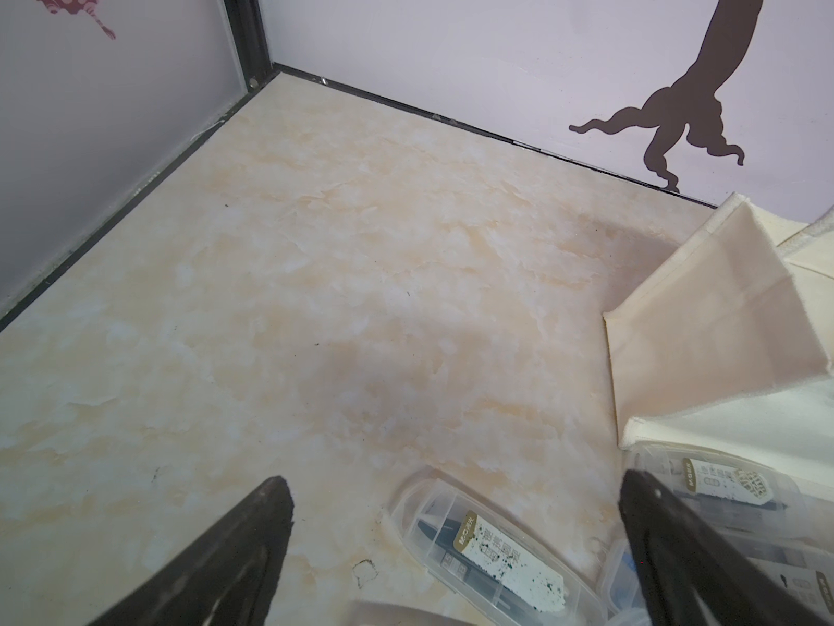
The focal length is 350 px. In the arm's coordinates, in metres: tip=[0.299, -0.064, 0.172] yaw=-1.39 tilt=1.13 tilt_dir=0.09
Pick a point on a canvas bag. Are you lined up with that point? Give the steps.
Canvas bag: at (759, 337)
Spot straight below the gripper: (404, 547)
Gap right in the picture ≈ 0.187 m
Gap up in the picture ≈ 0.089 m
Picture right, in the arm's axes = (cos(yaw), sin(yaw)) = (cos(-1.39), sin(-1.39)) = (0.180, -0.984)
Picture up, in the arm's axes = (-sin(yaw), cos(yaw)) = (0.984, 0.180)
Move = gap right · picture right + gap up · picture up = 0.187 · (0.180, -0.984) + 0.089 · (0.984, 0.180) = (0.121, -0.168) m
Target = tip + move = (0.299, -0.064) + (0.121, -0.168) = (0.420, -0.232) m
Distance to move = √(0.121² + (-0.168)²) = 0.207 m
Lined up (within 0.02 m)? 0.207 ≥ 0.02, so no
